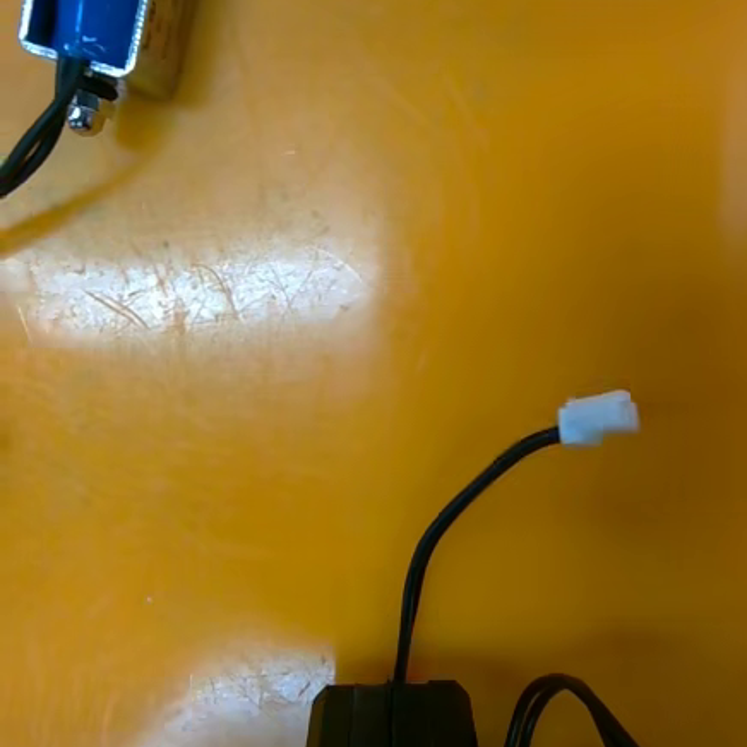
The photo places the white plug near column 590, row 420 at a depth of 9.8 centimeters.
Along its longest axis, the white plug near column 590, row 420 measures 1.2 centimeters.
